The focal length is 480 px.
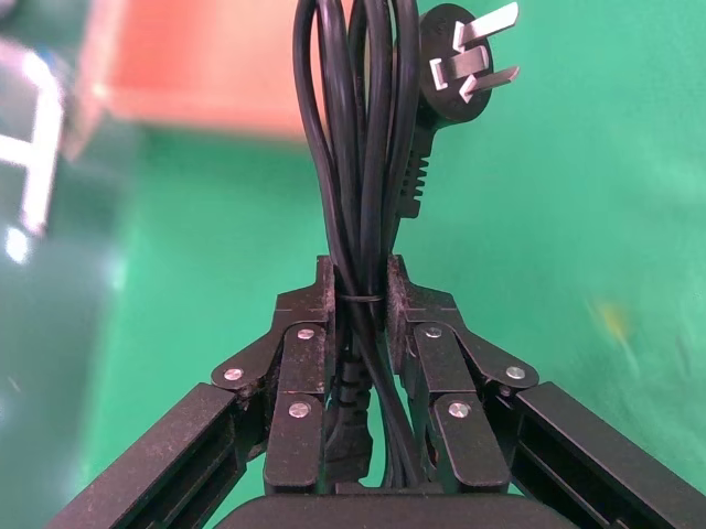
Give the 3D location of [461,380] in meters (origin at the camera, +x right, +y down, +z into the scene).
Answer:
(0.023, 0.025, 0.102)

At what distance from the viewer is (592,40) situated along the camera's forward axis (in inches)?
10.07

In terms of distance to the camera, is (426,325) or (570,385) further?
(570,385)

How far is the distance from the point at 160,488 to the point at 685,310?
0.799ft

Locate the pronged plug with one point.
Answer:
[466, 61]

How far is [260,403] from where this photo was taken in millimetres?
106

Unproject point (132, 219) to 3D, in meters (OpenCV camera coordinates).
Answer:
(-0.191, -0.039, 0.406)

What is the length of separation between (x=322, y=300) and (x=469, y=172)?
0.17m

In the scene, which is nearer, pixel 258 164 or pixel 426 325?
pixel 426 325

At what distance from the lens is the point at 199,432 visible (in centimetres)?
8.7

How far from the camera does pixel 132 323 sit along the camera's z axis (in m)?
0.39

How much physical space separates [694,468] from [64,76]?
588mm

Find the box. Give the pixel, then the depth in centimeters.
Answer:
[193, 65], 37.8 centimeters

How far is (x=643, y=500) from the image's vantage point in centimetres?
7.6

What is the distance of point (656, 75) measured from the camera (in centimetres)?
24.2

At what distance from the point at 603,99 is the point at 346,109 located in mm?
181

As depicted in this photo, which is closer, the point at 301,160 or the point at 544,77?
the point at 544,77

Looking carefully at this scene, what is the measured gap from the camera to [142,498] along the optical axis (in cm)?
7.5

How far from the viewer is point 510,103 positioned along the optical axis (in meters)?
0.27
